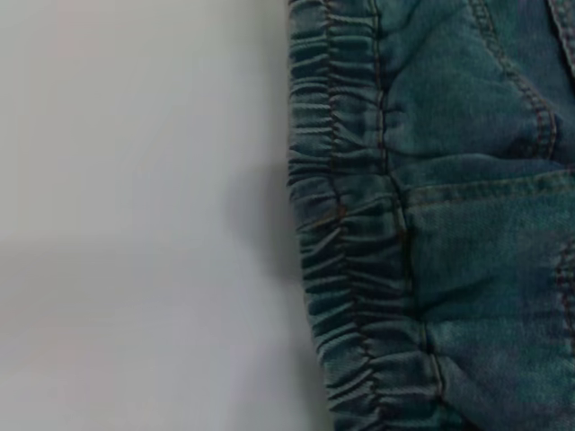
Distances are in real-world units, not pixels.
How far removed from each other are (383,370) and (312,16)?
0.158 meters

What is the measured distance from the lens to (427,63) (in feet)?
0.811

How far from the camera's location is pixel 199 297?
22.7cm

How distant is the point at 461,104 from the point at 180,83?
12.9cm

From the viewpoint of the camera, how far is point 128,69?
26.4cm

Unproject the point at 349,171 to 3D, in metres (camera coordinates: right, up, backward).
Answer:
(0.030, 0.020, -0.234)

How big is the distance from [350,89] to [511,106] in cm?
6.9

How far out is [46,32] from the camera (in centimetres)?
27.2

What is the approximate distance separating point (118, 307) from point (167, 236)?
35mm

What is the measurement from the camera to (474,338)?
214 mm

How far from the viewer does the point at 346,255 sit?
220mm

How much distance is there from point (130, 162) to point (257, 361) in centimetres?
10.5

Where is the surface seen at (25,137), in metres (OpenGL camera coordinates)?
(-0.117, 0.037, -0.252)

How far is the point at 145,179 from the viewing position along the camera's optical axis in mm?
245

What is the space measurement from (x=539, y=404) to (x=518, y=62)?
150 mm

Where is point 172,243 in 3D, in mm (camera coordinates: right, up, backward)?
(-47, -11, -235)

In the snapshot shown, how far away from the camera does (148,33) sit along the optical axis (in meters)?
0.271

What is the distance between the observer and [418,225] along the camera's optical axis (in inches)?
8.52
